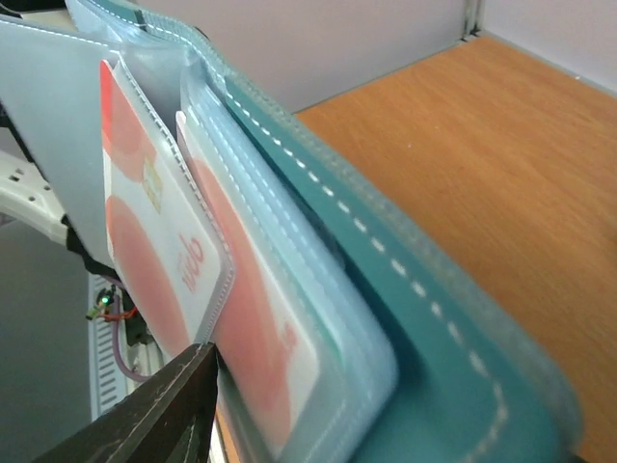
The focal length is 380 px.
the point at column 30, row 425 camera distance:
43 cm
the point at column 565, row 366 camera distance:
36 cm
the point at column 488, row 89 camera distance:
65 cm
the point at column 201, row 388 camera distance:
9 cm
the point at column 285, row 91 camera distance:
77 cm
